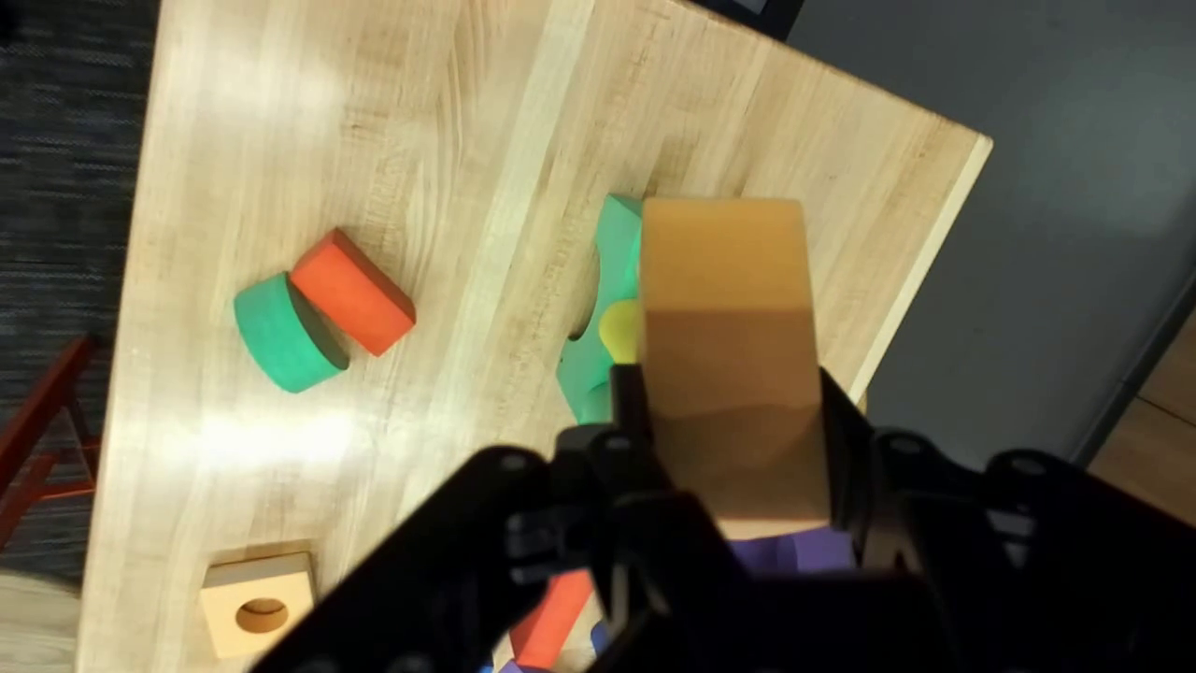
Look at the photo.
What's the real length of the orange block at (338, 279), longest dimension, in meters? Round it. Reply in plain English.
The longest side of the orange block at (338, 279) is approximately 0.08 m.
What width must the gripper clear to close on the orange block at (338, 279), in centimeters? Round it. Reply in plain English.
The real width of the orange block at (338, 279) is roughly 4 cm.
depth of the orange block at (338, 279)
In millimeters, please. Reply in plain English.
The camera sees the orange block at (338, 279) at a depth of 431 mm.
